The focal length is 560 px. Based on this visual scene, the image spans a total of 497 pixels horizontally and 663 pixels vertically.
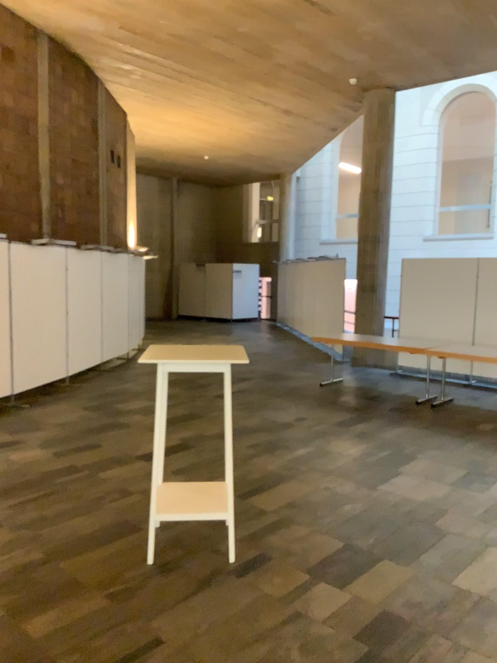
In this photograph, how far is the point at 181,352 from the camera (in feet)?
10.5

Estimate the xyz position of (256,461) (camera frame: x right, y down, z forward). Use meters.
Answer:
(0.08, 1.17, 4.77)

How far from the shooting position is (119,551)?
127 inches

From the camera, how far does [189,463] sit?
4531 mm

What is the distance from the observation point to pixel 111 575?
9.82 feet

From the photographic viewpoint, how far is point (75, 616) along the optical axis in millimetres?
2639

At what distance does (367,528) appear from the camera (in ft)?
11.8

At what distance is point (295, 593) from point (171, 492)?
3.13ft

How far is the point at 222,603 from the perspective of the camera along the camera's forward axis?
2.76 metres

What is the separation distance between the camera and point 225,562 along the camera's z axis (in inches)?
124

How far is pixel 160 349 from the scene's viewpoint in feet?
10.4

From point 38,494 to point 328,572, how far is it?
2167 millimetres

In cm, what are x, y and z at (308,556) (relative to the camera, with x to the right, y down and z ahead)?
(35, 135, 322)

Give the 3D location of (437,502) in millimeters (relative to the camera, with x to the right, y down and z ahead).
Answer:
(1373, 1287, 4012)

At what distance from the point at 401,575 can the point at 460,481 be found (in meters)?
1.59
